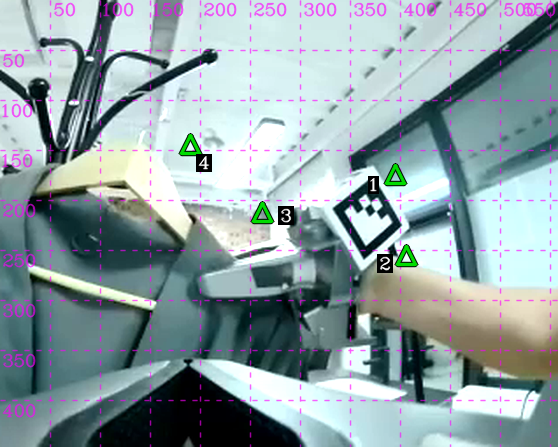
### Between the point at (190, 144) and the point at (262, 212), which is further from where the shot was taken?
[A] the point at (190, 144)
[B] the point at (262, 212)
[B]

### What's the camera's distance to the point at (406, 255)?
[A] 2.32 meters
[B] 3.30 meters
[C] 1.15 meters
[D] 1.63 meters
[A]

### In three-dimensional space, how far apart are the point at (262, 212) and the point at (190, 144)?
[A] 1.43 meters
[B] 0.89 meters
[A]

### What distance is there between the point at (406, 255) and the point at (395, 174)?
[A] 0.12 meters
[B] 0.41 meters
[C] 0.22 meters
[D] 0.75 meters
[D]

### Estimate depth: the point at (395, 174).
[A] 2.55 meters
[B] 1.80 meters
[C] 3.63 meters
[A]

